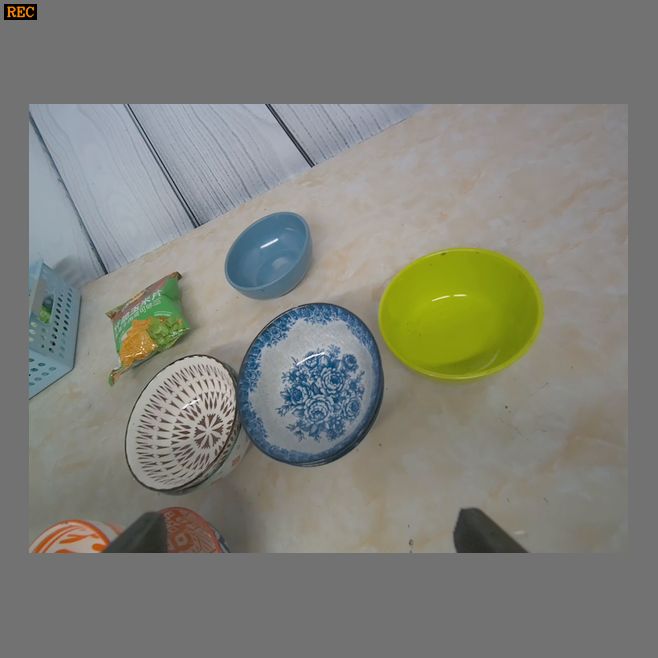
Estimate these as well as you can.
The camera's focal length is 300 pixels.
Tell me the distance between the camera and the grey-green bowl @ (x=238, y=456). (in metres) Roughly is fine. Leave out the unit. 0.24
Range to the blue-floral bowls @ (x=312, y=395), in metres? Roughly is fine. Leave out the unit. 0.26
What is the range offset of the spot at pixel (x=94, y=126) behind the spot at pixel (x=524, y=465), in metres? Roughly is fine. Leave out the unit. 0.20
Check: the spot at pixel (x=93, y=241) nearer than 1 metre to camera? Yes
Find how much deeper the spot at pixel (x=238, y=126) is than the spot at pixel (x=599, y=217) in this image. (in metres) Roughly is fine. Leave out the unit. 0.15
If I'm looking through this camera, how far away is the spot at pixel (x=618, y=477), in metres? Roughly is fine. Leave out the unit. 0.20
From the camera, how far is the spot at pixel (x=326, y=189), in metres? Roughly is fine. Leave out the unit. 0.44
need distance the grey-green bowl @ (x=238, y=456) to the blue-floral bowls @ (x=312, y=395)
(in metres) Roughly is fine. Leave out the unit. 0.08
